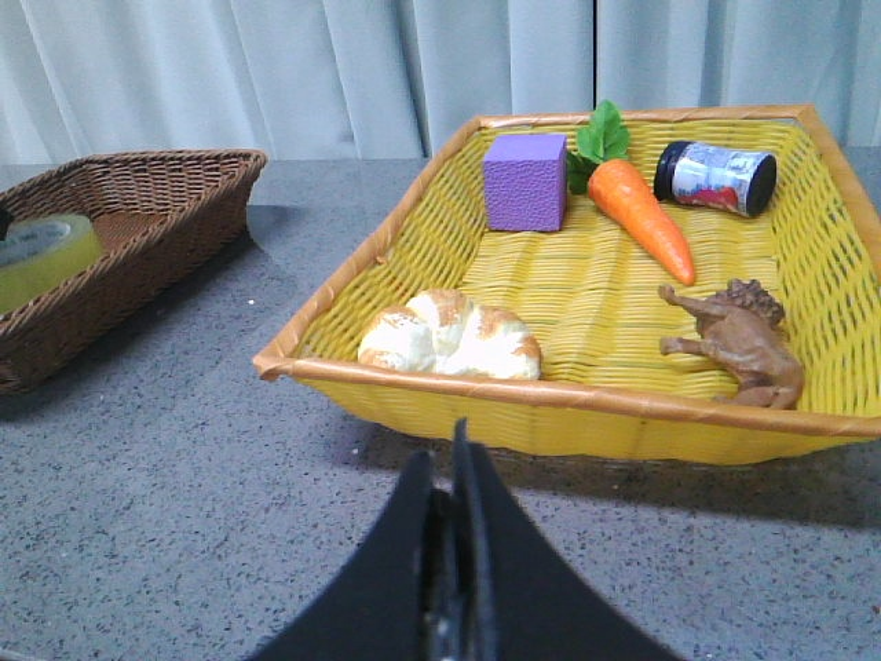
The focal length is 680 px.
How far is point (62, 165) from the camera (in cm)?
69.1
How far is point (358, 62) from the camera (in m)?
0.747
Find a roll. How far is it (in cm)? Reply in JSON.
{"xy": [44, 251], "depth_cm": 49.5}
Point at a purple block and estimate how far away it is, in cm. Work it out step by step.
Position in the image: (525, 165)
Edges: (524, 135), (524, 230)
Size in pixels = 230 - 135 = 95 px
True size ~ 7.8 cm
Distance from the camera = focal length * true size / size in pixels = 680 * 7.8 / 95 = 55.8 cm
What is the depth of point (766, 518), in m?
0.301
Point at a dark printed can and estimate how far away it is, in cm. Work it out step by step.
Position in the image: (698, 172)
Edges: (710, 206), (721, 148)
Size in pixels = sqrt((721 - 710)**2 + (206 - 148)**2) = 59 px
True size ~ 4.4 cm
Distance from the camera = focal length * true size / size in pixels = 680 * 4.4 / 59 = 50.7 cm
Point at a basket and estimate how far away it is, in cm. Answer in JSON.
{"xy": [610, 398], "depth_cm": 27.7}
